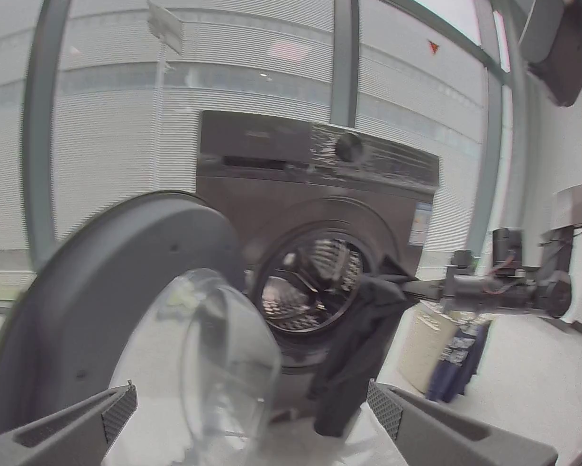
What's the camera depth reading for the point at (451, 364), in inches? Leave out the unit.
28.6
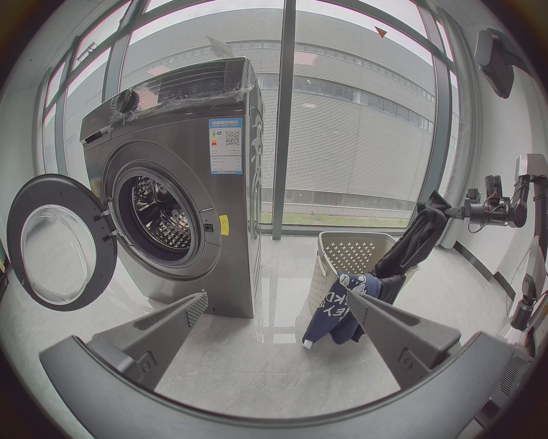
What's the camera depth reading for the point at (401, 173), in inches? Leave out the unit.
41.1
